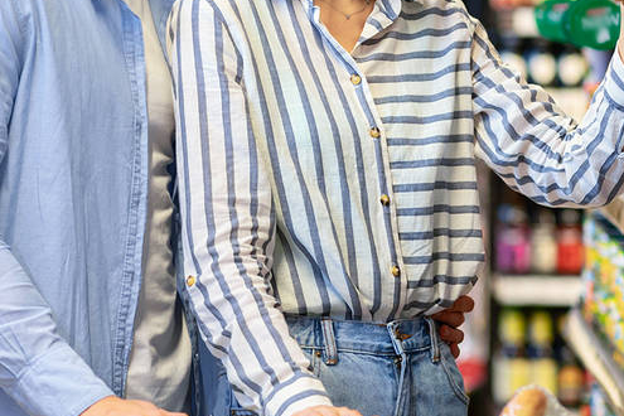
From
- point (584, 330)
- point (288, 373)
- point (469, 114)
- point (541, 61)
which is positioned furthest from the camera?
point (541, 61)

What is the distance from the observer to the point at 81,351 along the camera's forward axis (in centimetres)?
211

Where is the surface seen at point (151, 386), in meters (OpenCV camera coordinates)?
(-0.23, 0.26, 2.19)

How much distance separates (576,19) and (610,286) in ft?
2.51

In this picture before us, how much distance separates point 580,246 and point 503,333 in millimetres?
430

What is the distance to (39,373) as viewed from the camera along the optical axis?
1914mm

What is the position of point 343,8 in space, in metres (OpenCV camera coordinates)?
(0.05, -0.29, 2.22)

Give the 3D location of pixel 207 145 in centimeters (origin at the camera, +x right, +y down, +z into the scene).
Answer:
(-14, -8, 203)

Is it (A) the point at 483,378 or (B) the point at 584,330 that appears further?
(A) the point at 483,378

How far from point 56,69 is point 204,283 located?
0.39 m

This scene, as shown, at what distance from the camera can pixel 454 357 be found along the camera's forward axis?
7.50ft

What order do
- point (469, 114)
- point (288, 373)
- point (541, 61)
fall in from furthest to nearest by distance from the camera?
point (541, 61), point (469, 114), point (288, 373)

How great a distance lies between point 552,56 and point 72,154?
151 inches

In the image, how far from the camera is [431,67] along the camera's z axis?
2202 millimetres

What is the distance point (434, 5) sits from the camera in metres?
2.26

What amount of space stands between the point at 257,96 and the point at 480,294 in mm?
4985

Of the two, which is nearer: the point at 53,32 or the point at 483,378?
the point at 53,32

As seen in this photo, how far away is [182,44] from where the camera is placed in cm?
209

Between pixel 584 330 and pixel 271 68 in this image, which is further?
pixel 584 330

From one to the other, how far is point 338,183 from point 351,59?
0.19 meters

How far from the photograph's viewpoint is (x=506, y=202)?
5.67m

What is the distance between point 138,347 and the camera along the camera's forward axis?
2.18 meters

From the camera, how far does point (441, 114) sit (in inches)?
85.5
